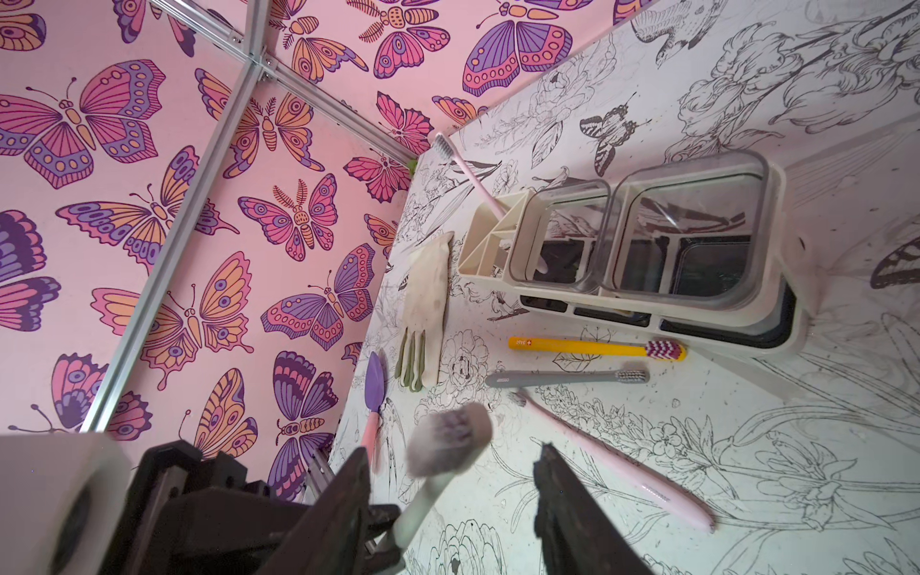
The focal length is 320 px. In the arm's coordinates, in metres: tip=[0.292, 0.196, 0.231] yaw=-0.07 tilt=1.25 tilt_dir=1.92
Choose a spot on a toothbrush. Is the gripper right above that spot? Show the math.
Toothbrush: pixel (669, 496)
Where the gripper would land: (718, 493)
Error right in the image ≈ -0.029 m
Error up in the image ≈ -0.001 m
Image right, in the arm's axes = (cos(yaw), sin(yaw)) = (cos(-0.07), sin(-0.07)) = (0.998, -0.070)
Image up, in the arm's axes = (-sin(yaw), cos(yaw)) = (0.070, 0.998)
Move = error right × image right + error up × image up = -0.029 × (0.998, -0.070) + (-0.001) × (0.070, 0.998) = (-0.029, 0.001) m
Target = tip + move = (0.292, 0.196) + (-0.029, 0.001) = (0.263, 0.197) m
Distance to move = √((-0.029)² + 0.001²) = 0.029 m
Lined up (within 0.02 m)? 0.029 ≥ 0.02, so no
